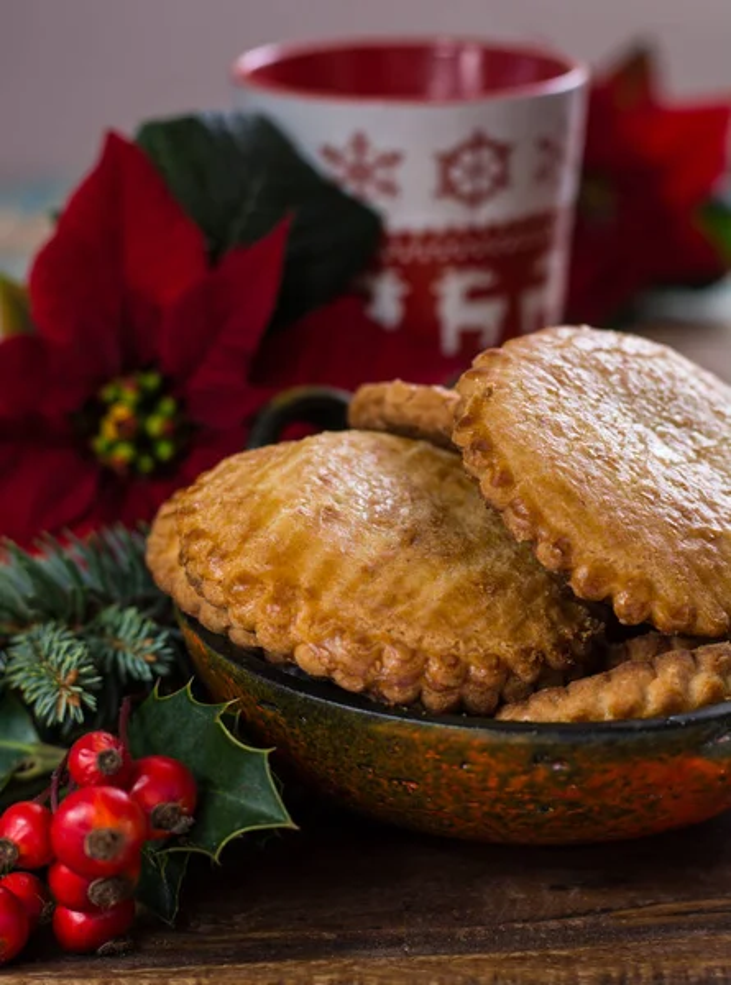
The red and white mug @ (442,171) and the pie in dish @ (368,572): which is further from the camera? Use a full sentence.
Of the pair the red and white mug @ (442,171) and the pie in dish @ (368,572), the one farther out is the red and white mug.
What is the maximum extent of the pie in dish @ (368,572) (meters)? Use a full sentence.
End to end, the pie in dish @ (368,572) spans about 0.080 m.
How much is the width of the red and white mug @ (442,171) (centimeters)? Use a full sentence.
The red and white mug @ (442,171) is approximately 7.9 cm in width.
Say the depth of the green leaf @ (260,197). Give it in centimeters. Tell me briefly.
The depth of the green leaf @ (260,197) is 52.6 cm.
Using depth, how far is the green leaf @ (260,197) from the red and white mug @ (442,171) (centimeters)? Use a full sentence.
As the crow flies, the green leaf @ (260,197) to the red and white mug @ (442,171) is 4.8 cm.
